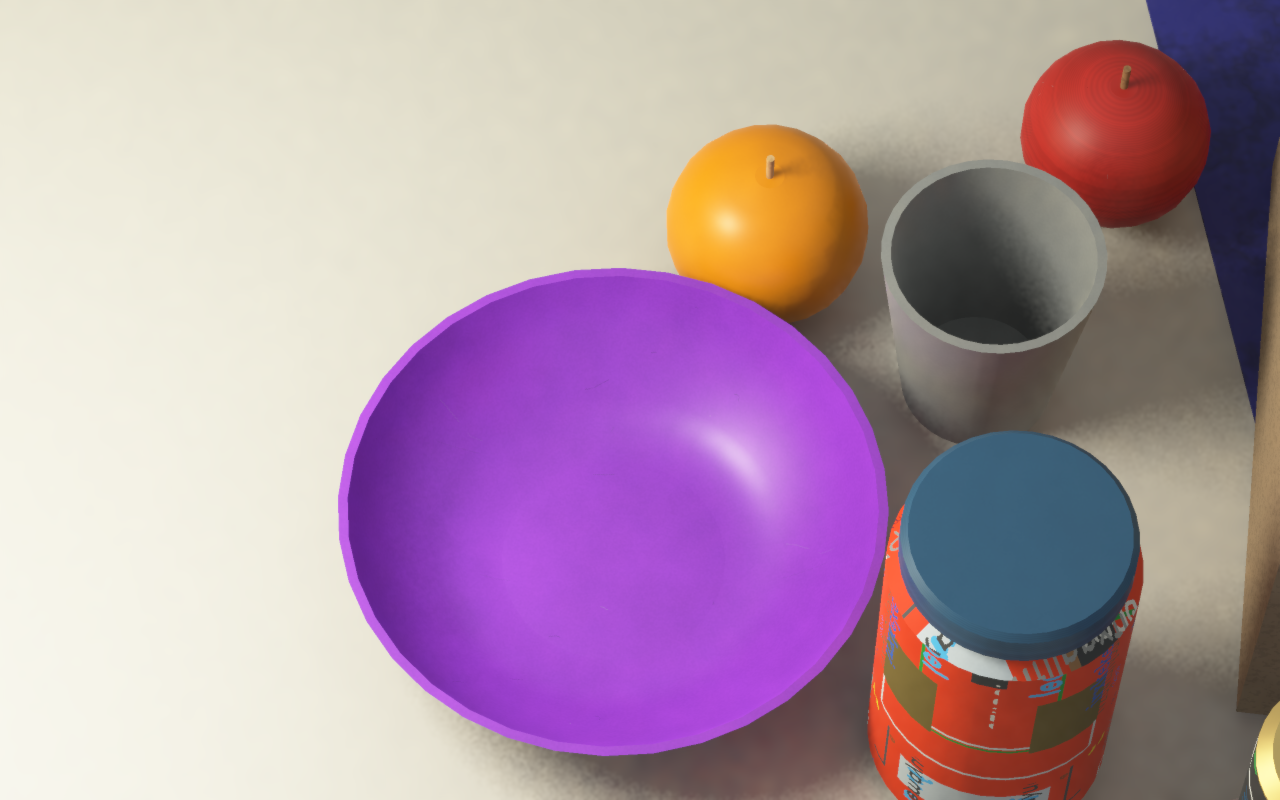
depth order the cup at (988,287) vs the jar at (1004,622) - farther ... The cup.
